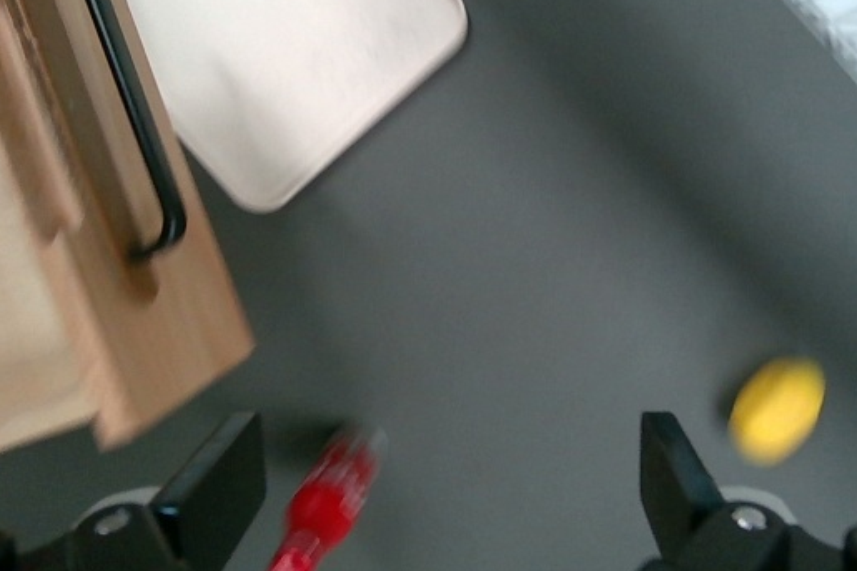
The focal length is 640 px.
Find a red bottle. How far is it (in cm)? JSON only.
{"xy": [320, 513], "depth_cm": 46.8}
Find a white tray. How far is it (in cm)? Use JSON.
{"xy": [278, 5], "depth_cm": 58.2}
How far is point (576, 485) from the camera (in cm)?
59.5
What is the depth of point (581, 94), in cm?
58.1
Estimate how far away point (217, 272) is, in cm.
40.3
